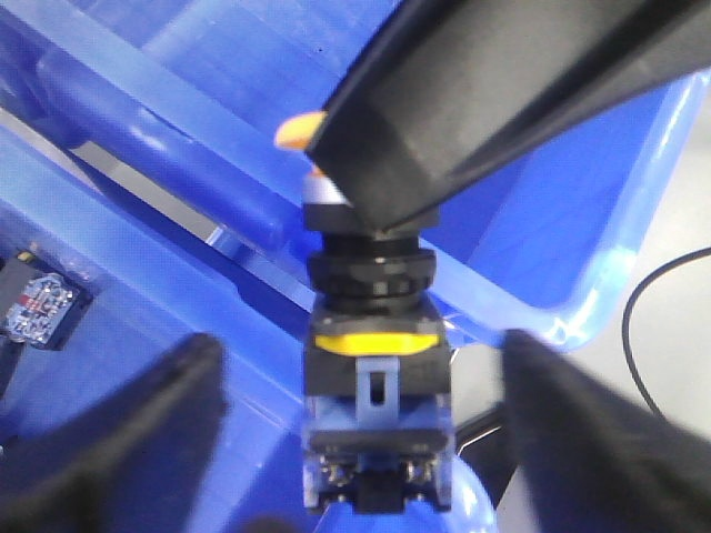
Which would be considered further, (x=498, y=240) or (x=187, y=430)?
(x=498, y=240)

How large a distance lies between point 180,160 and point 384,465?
0.135m

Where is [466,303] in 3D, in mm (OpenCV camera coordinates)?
(37, 21, 184)

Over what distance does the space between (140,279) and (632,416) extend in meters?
0.141

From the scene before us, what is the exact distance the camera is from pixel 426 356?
0.361 ft

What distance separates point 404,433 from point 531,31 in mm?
78

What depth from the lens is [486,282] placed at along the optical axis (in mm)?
187

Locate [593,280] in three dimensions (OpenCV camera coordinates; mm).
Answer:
(84, 14, 194)

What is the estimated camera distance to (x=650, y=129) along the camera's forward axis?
0.226 meters

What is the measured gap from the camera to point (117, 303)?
31.3 centimetres

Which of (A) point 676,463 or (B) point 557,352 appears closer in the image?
(A) point 676,463

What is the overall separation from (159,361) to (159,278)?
70mm

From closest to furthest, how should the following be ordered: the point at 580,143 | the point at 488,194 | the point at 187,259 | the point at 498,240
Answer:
the point at 187,259
the point at 580,143
the point at 498,240
the point at 488,194

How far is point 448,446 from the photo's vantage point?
10.9 centimetres

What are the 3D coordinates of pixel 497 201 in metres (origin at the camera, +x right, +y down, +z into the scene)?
(0.101, -0.029, 0.392)

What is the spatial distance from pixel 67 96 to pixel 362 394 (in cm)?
16.6

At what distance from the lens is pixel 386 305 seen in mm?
110

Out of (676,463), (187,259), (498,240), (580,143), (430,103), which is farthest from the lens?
(498,240)

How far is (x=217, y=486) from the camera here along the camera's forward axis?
303 millimetres

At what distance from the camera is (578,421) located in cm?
8.2

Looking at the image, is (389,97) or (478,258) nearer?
(389,97)

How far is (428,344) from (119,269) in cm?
10.8

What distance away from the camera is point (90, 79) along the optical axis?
199 millimetres
